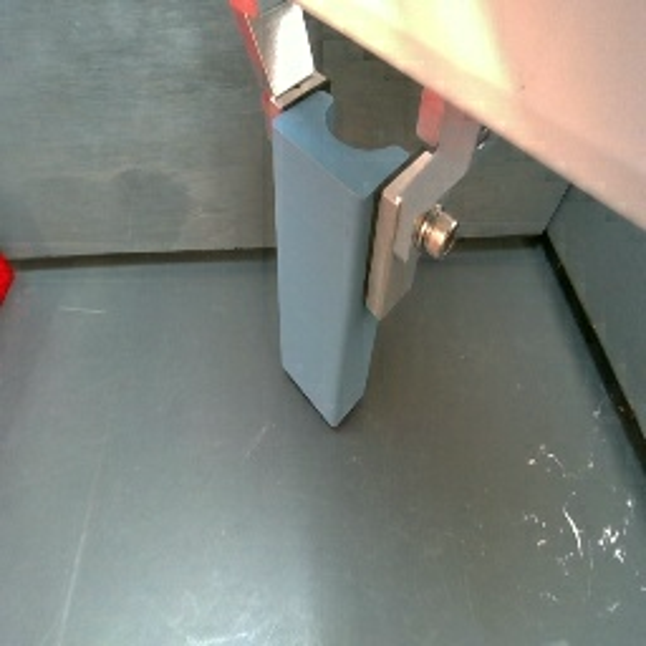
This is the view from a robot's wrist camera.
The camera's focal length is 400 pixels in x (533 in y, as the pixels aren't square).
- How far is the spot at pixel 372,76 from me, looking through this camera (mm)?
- Approximately 223 mm
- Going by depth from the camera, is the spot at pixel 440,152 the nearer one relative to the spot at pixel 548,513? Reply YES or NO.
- YES
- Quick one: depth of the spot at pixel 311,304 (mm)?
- Approximately 149 mm
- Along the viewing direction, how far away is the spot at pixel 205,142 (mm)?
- Approximately 231 mm
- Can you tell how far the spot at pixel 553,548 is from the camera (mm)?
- Approximately 162 mm
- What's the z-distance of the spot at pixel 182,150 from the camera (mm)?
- Approximately 232 mm
